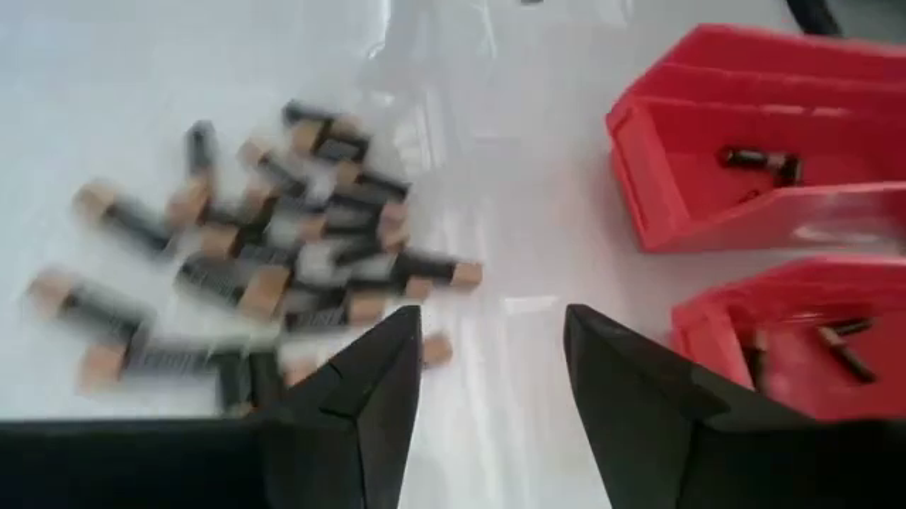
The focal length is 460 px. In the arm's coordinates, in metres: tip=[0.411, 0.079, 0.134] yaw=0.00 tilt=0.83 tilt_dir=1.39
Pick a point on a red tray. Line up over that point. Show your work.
Red tray: at (746, 86)
Spot straight below the gripper: (418, 405)
Gap right in the picture ≈ 0.194 m
Gap up in the picture ≈ 0.188 m
Picture right, in the arm's axes = (cos(yaw), sin(yaw)) = (cos(0.00), sin(0.00)) = (1.000, 0.000)
Picture up, in the arm's axes = (-sin(yaw), cos(yaw)) = (0.000, 1.000)
Move = gap right · picture right + gap up · picture up = 0.194 · (1.000, 0.000) + 0.188 · (0.000, 1.000) = (0.194, 0.188) m
Target = tip + move = (0.411, 0.079) + (0.194, 0.188) = (0.605, 0.267) m
Length of the move = √(0.194² + 0.188²) = 0.270 m
Lined up before moving (within 0.02 m)? 0.270 ≥ 0.02, so no
